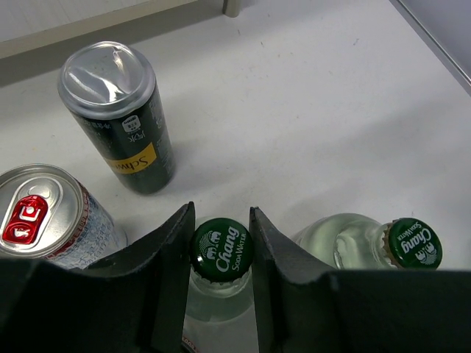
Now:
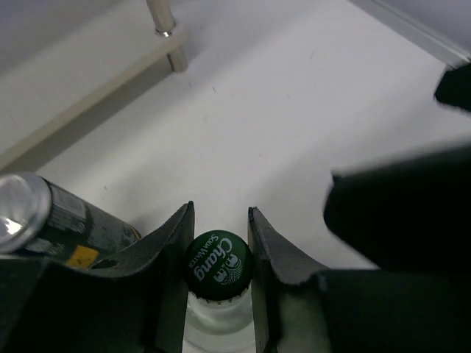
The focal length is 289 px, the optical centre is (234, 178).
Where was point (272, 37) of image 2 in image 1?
[322, 14]
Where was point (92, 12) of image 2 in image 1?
out of view
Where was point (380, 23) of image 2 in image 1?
[413, 36]
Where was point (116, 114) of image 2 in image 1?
[159, 35]
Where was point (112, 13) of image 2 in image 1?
out of view
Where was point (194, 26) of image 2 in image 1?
out of view
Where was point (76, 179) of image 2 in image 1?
hidden
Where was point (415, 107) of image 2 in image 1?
[431, 114]
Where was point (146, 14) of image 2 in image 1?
out of view
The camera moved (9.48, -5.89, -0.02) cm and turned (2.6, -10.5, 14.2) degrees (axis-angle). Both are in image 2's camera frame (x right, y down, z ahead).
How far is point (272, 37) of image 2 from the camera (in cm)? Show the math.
Same point in image 1: (322, 14)
Lens distortion: small
Without the rotation = (322, 14) rotated by (-2.6, 10.5, -14.2) degrees = (336, -2)
Disparity in x = 336 - 272 = 64 px
Pixels from centre = 336 - 234 = 102 px
Depth = (focal length * move right - pixels from centre * move ahead) / disparity = (289 * 9.48 - 102 * (-0.02)) / 64 = (2739.72 - (-2.04)) / 64 = 2741.76 / 64 = 42.8 cm
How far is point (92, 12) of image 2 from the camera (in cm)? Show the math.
Same point in image 1: out of view, so can't triangulate
Depth by eye ≈ 39.8 cm
